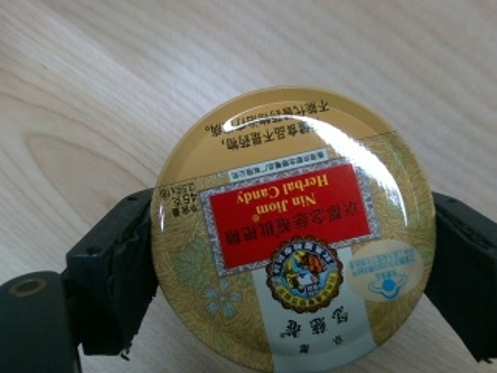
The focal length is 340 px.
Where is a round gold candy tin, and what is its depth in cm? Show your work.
Position in the image: (294, 207)
Endpoints: (152, 229), (434, 229)
Size in the image = 434 - 152 = 282 px
Physical size: about 6.4 cm
Distance = focal length * physical size / size in the image = 340 * 6.4 / 282 = 7.7 cm
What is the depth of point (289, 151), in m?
0.077
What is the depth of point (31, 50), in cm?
12.8
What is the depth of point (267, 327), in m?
0.074
